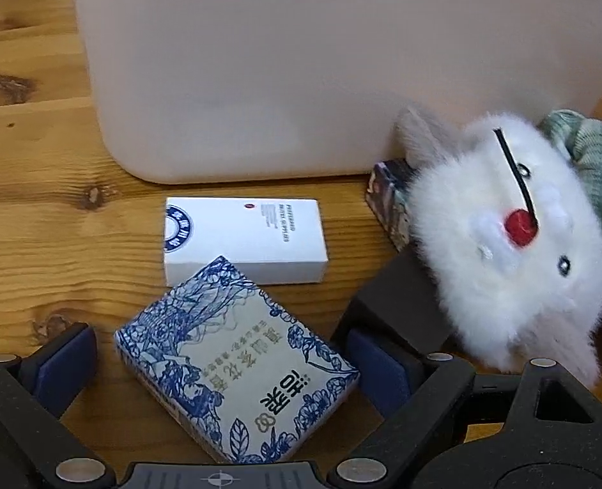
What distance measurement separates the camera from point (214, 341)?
0.443 feet

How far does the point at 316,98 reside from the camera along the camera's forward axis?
0.17 m

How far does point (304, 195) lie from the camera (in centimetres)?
21.3

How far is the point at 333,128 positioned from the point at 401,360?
0.333 ft

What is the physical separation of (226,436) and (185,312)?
0.04 meters

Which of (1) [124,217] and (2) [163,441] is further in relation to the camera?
(1) [124,217]

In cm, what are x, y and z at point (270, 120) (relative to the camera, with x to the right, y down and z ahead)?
(-1.1, -4.6, 17.2)

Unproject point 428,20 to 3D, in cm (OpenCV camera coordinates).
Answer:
(4.5, -7.4, 14.4)

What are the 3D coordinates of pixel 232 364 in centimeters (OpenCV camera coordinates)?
(-1.9, 3.4, 13.1)

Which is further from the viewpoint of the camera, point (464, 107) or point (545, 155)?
point (464, 107)

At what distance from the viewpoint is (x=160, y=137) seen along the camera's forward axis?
169 millimetres

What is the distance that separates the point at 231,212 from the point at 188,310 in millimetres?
52

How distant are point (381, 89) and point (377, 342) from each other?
0.305 feet

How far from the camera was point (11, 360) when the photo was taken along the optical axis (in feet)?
0.30

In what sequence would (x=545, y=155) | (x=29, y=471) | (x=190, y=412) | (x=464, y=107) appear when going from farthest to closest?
(x=464, y=107), (x=545, y=155), (x=190, y=412), (x=29, y=471)

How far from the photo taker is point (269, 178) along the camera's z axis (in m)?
0.21

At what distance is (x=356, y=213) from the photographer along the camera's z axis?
0.701 feet

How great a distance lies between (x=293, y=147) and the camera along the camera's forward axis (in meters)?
0.19

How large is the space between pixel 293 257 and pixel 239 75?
67 mm

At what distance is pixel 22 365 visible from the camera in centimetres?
9.5

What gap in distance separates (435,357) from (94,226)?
0.14 m

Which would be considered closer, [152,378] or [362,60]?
[152,378]

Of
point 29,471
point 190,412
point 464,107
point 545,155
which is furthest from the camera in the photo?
point 464,107
